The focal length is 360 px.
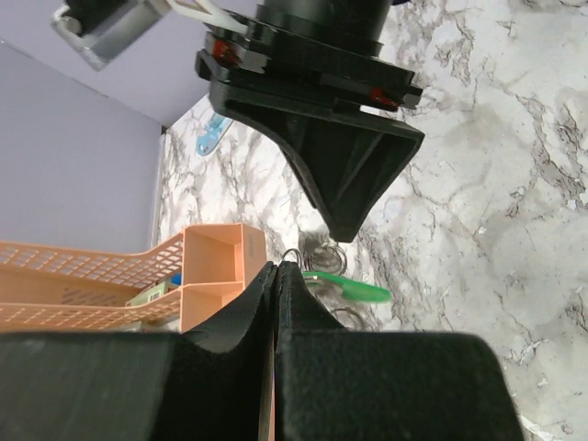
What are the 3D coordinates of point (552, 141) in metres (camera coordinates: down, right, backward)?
(-0.071, 0.218, -0.304)

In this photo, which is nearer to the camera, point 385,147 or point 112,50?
point 112,50

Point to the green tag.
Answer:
[354, 288]

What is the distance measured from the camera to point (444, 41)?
406 mm

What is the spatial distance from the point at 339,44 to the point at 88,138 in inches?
28.29

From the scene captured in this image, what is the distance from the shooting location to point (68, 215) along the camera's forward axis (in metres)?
0.628

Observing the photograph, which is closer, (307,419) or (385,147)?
(307,419)

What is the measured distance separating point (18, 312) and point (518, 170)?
592 millimetres

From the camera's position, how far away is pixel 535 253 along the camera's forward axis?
0.288 metres

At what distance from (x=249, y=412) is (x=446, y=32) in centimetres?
46.5

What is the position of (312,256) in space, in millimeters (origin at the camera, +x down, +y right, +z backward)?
(38, 19, -438)

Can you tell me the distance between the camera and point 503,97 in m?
0.343

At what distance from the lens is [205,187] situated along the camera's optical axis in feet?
2.121

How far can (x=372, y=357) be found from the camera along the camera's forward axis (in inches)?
1.26

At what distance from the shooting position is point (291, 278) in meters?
0.120

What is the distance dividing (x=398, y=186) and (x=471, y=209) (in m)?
0.083

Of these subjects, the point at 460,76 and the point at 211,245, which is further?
the point at 211,245

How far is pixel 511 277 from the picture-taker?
0.294m
